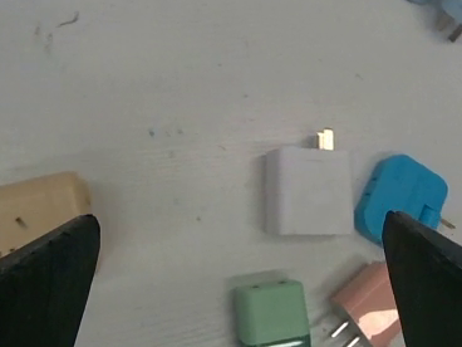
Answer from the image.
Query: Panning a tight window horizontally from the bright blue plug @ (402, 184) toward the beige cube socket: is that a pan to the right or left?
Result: Left.
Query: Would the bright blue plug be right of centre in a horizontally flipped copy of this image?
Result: No.
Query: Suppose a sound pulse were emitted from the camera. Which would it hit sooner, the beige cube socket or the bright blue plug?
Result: The beige cube socket.
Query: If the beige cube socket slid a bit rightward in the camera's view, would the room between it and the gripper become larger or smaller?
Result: Smaller.
